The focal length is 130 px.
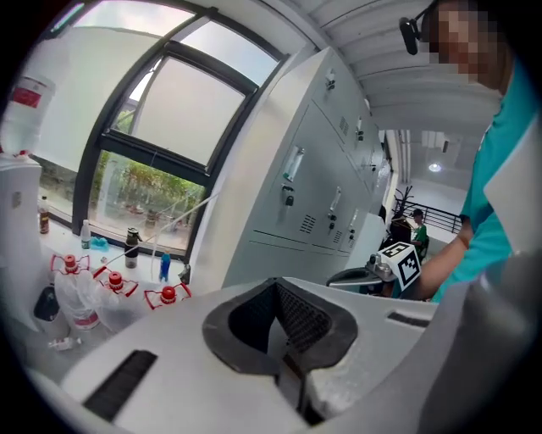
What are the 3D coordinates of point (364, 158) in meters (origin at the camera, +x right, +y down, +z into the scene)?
(0.540, -0.329, 0.618)

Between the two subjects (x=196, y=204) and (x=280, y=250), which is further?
(x=196, y=204)

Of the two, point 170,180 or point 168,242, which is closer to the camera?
point 170,180

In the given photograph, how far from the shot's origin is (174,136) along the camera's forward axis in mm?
712

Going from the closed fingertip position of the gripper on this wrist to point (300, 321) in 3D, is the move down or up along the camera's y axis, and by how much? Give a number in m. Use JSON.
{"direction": "down", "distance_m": 0.019}

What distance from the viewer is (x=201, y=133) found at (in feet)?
2.63

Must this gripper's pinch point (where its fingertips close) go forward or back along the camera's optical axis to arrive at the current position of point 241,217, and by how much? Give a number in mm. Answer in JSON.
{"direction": "forward", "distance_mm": 235}

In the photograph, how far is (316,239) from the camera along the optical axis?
1.705 ft

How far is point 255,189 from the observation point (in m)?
0.33

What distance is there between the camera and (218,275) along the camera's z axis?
1.170 feet

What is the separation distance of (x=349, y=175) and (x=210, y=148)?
0.96 m

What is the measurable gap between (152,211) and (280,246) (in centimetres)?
96.4

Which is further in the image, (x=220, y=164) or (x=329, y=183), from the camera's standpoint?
(x=220, y=164)

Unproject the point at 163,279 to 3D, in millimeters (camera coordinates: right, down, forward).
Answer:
(-648, 383, 577)

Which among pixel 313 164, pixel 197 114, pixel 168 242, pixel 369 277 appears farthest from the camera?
pixel 168 242

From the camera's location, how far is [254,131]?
19.98 inches

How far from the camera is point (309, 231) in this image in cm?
47.7

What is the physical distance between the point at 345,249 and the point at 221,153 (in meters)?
1.08

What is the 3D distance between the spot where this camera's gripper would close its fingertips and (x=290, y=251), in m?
0.35

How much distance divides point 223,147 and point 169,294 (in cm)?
95.7

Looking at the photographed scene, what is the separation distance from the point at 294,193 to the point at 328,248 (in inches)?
15.62

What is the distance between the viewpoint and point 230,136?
82.9cm

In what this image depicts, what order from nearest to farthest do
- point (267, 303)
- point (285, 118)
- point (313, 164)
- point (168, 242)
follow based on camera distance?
point (267, 303)
point (285, 118)
point (313, 164)
point (168, 242)

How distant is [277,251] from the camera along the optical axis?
409 millimetres

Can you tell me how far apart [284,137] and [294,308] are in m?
0.36

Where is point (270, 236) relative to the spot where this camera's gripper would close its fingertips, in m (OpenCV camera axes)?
(-0.012, 0.011, 0.265)

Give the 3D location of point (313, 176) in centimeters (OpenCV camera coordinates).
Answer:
(14.1, -13.0, 41.0)
